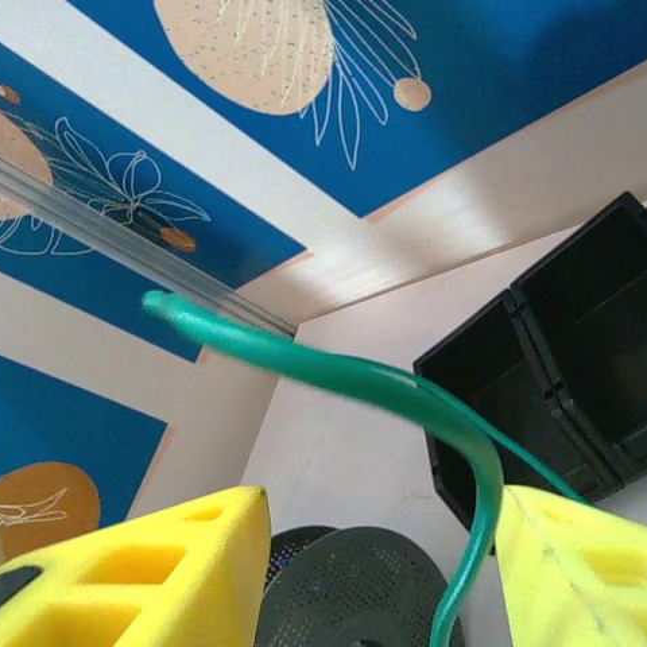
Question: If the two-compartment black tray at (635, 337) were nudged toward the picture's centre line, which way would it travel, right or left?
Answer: Left

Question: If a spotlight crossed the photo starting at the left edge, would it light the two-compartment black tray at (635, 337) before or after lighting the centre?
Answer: After

